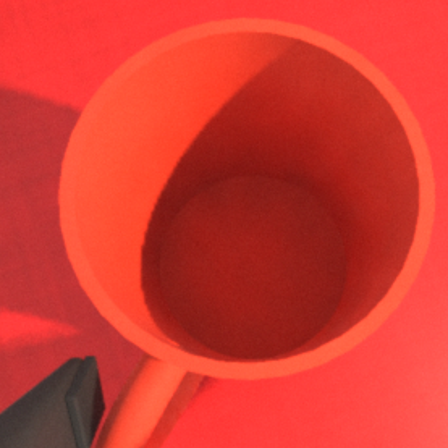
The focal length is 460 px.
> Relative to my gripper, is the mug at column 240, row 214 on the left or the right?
left
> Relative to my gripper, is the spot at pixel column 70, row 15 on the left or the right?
left
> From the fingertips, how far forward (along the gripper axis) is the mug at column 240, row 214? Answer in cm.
7.9
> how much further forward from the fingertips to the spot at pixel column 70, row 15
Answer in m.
0.133
